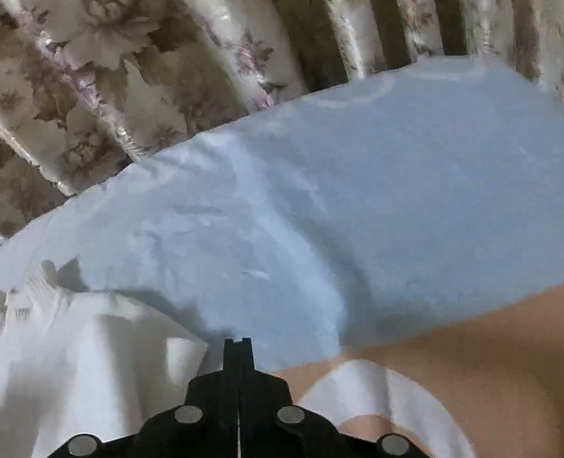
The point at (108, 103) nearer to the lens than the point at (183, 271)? No.
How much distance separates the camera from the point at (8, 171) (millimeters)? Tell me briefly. Approximately 534 millimetres.
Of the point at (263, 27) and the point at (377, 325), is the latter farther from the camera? No.
